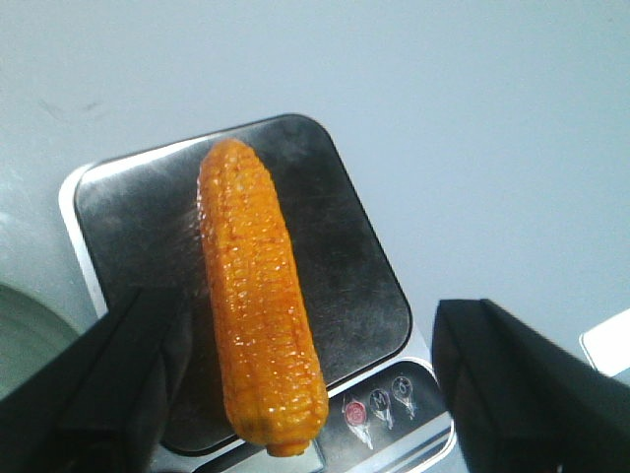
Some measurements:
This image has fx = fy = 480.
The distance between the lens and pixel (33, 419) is 6.9 centimetres.
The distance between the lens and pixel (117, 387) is 7.8 centimetres.
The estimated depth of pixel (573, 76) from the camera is 40.6 centimetres.
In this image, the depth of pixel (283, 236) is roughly 20.7 centimetres.
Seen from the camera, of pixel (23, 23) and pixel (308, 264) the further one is pixel (23, 23).
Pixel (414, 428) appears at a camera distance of 24.6 centimetres.
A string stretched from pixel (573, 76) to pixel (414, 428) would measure 32.0 centimetres.
